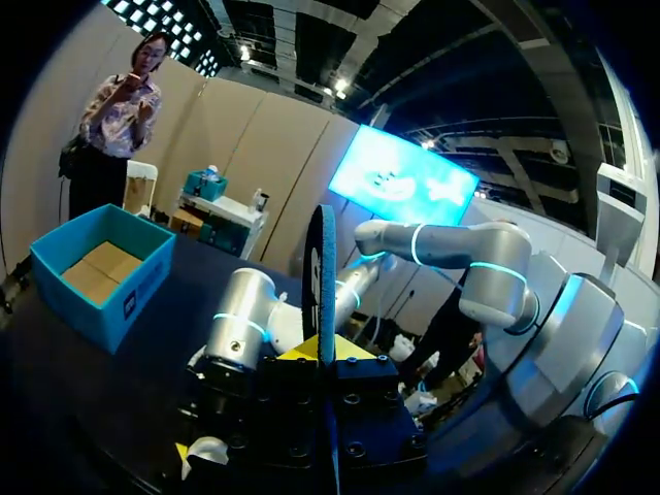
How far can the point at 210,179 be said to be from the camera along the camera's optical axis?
58.92 inches

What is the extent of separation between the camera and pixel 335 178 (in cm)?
173.8

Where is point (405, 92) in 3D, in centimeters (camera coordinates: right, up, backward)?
(202.4, 418.5, -431.0)

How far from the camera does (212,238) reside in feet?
5.271

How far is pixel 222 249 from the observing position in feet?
5.530

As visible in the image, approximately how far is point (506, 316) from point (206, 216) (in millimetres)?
1961

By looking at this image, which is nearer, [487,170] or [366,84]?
[366,84]

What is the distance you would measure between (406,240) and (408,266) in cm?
192.7

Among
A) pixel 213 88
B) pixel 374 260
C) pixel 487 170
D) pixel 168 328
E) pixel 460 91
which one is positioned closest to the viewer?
pixel 168 328

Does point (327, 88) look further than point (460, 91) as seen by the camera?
Yes

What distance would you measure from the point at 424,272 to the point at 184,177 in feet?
9.551

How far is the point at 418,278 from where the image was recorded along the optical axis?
232.9 centimetres

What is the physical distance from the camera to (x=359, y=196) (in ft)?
5.420

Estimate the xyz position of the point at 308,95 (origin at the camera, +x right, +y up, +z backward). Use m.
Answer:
(-0.599, 4.838, -5.448)

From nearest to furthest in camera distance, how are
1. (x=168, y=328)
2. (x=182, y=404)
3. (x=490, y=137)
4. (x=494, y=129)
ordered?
(x=182, y=404)
(x=168, y=328)
(x=494, y=129)
(x=490, y=137)

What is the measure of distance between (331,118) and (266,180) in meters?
0.878

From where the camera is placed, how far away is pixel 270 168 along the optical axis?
1.941m

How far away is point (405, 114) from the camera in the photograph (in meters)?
4.759

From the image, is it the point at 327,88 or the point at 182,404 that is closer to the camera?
the point at 182,404

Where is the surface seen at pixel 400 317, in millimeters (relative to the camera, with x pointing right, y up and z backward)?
(881, -789, -2481)

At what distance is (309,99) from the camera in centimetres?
551.5

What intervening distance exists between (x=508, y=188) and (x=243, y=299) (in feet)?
24.937

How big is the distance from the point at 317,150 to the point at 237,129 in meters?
0.874
